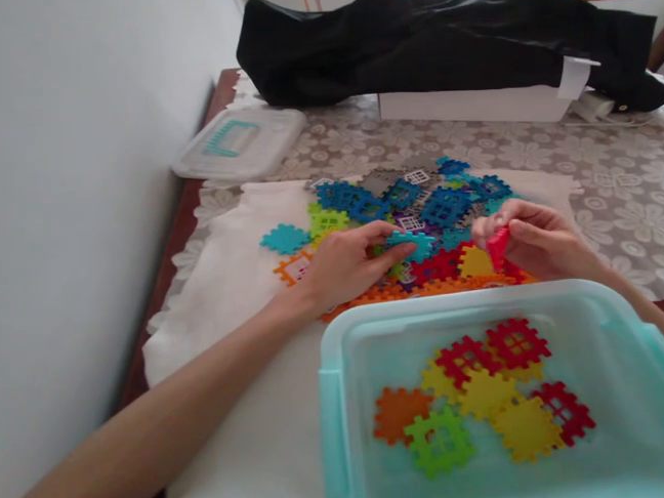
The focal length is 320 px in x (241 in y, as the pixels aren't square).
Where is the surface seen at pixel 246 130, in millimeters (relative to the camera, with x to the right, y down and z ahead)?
(-159, -295, 600)

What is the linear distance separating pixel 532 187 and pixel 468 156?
13.1 centimetres

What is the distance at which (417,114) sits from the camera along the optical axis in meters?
0.563

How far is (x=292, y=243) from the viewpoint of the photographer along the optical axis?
0.441m

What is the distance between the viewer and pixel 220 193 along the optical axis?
52.3cm

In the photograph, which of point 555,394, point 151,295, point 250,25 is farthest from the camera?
point 250,25

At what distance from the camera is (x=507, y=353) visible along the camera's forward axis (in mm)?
337

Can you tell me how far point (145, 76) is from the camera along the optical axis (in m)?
0.597

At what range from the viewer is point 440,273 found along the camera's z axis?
1.272 ft

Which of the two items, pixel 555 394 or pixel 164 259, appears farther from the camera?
pixel 164 259

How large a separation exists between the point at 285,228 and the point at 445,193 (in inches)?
9.06

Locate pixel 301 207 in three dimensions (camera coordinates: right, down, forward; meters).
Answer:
(-0.042, -0.079, 0.471)

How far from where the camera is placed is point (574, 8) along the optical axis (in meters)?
0.376

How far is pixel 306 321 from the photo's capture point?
13.59 inches

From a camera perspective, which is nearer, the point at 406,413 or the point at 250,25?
the point at 406,413

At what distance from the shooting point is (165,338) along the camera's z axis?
0.426 metres

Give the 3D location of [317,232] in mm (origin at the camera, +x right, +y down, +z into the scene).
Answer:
(-17, -31, 444)

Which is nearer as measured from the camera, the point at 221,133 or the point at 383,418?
the point at 383,418

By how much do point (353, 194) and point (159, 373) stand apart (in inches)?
13.36

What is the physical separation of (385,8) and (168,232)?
21.62 inches

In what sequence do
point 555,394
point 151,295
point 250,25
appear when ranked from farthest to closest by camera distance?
1. point 250,25
2. point 151,295
3. point 555,394

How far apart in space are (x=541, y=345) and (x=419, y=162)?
34.6 centimetres

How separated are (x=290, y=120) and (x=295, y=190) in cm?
24.0
